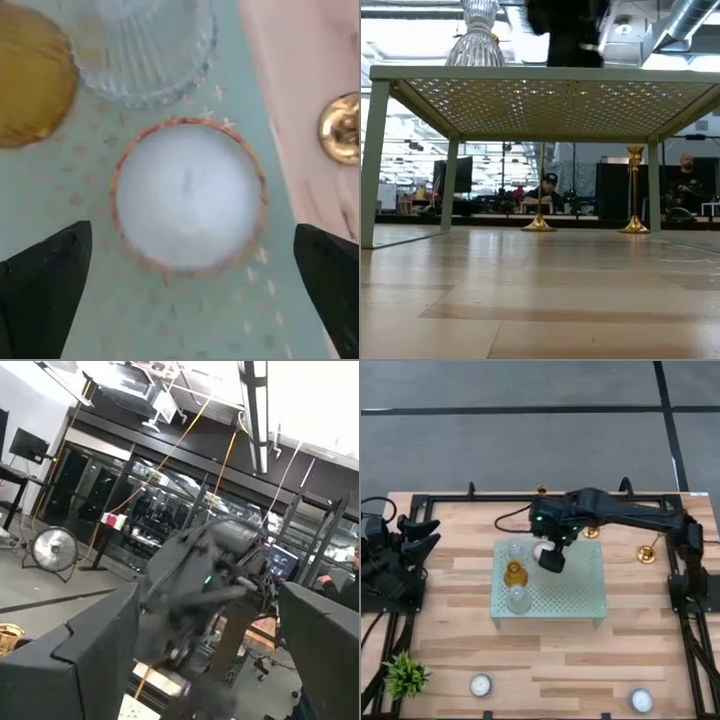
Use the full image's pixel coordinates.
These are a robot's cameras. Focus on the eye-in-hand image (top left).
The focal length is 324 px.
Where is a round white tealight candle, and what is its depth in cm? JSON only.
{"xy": [187, 195], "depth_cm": 12.2}
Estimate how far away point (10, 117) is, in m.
0.140
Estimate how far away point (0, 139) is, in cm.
15.3
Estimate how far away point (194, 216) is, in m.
0.121
